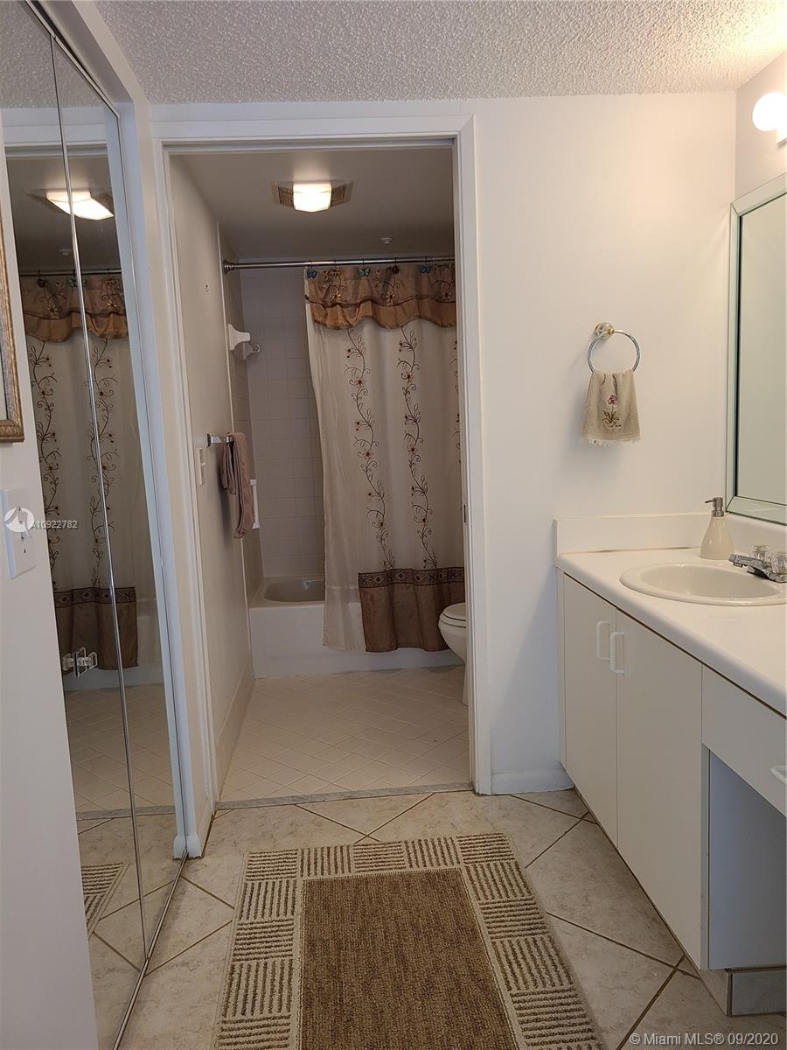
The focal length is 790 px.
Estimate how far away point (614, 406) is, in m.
2.32
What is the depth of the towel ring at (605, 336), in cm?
235.0
